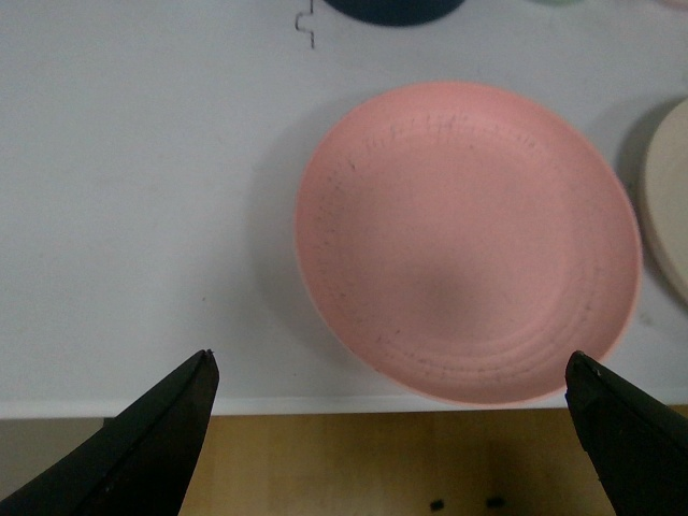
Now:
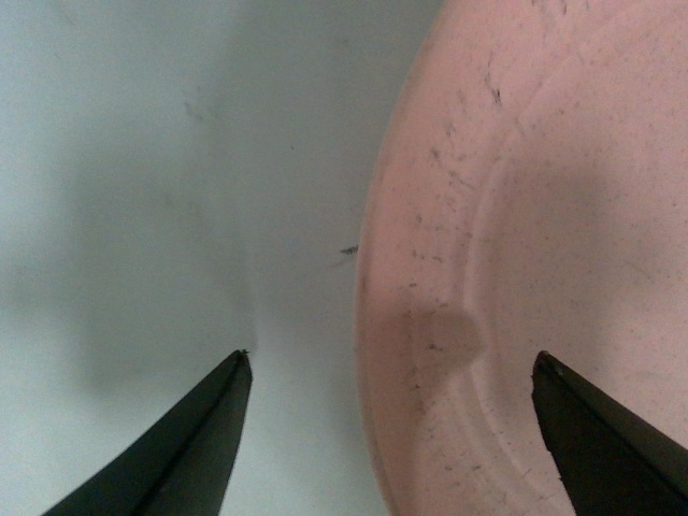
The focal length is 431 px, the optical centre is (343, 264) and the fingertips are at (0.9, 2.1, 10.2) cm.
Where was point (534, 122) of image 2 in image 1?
[367, 176]
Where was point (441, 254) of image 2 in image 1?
[328, 211]
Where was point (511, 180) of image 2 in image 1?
[358, 193]
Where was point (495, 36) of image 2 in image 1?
[350, 148]
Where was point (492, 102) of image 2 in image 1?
[351, 168]
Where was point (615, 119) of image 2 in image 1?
[396, 177]
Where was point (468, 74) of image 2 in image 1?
[341, 158]
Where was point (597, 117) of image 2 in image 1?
[390, 176]
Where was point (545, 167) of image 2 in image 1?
[371, 190]
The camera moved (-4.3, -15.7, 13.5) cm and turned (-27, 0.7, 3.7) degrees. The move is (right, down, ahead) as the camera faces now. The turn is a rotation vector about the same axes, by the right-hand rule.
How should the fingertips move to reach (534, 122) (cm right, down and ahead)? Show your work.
Match in image 1: (367, 176)
Lens distortion: small
Without the rotation = (367, 176) rotated by (27, -0.7, -3.7) degrees = (352, -81)
Shift in y = -81 - 122 = -203 px
Pixels from centre = -81 - 264 = -345 px
Depth = (focal length · move down - pixels from centre · move ahead) / shift = (431 · (-15.7) - (-345) · 13.5) / (-203) = (-6766.7 - (-4657.5)) / (-203) = -2109.2 / (-203) = 10.4 cm
Right of the camera = (x - centre x) · depth / focal length = (534 - 343) · 10.4 / 431 = 4.6 cm
Down from the camera = (y - centre y) · depth / focal length = (122 - 264) · 10.4 / 431 = -3.4 cm
From the fingertips = (right, down, depth) - fingertips = (4.6, -3.4, 10.4) - (0.9, 2.1, 10.2) = (3.7, -5.5, 0.2) cm
Between the fingers? no
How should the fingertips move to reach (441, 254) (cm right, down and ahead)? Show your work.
Match in image 1: (328, 211)
Lens distortion: small
Without the rotation = (328, 211) rotated by (27, -0.7, -3.7) degrees = (308, -25)
Shift in y = -25 - 254 = -279 px
Pixels from centre = -25 - 264 = -289 px
Depth = (focal length · move down - pixels from centre · move ahead) / shift = (431 · (-15.7) - (-289) · 13.5) / (-279) = (-6766.7 - (-3901.5)) / (-279) = -2865.2 / (-279) = 10.3 cm
Right of the camera = (x - centre x) · depth / focal length = (441 - 343) · 10.3 / 431 = 2.3 cm
Down from the camera = (y - centre y) · depth / focal length = (254 - 264) · 10.3 / 431 = -0.2 cm
From the fingertips = (right, down, depth) - fingertips = (2.3, -0.2, 10.3) - (0.9, 2.1, 10.2) = (1.4, -2.3, 0.1) cm
Between the fingers? no
